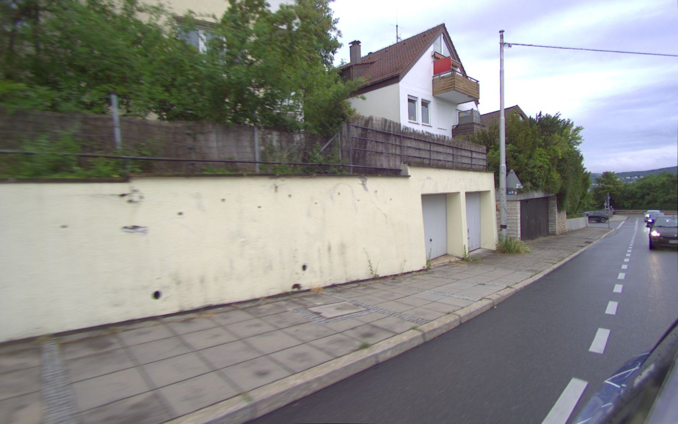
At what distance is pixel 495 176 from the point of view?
16839 millimetres

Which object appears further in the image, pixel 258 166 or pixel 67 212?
pixel 258 166

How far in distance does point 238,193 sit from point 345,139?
3021mm

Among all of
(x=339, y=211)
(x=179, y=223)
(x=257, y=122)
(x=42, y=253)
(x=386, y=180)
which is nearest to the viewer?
(x=42, y=253)

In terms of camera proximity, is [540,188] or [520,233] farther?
[540,188]

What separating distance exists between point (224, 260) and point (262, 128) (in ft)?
7.70

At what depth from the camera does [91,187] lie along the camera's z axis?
403cm

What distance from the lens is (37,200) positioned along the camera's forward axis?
3.72 metres

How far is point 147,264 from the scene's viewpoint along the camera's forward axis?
172 inches

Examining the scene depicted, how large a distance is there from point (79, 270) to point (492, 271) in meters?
8.51

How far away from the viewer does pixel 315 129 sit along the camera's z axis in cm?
690

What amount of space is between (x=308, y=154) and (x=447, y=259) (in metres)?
6.01

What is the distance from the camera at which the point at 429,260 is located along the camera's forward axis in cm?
933

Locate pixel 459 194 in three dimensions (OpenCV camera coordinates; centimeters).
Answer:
(404, -43, 1129)

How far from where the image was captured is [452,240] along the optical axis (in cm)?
1148

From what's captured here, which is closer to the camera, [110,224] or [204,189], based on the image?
[110,224]

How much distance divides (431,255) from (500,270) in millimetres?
1863

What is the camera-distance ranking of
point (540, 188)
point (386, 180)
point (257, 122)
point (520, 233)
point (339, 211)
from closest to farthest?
point (257, 122)
point (339, 211)
point (386, 180)
point (520, 233)
point (540, 188)

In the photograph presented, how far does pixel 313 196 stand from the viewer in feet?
20.6

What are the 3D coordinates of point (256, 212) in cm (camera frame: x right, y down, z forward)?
(-122, 7, 546)

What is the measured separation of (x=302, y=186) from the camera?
6139mm

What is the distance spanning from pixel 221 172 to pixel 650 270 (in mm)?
10908

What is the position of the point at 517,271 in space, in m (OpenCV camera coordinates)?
(4.76, 1.58, 9.09)
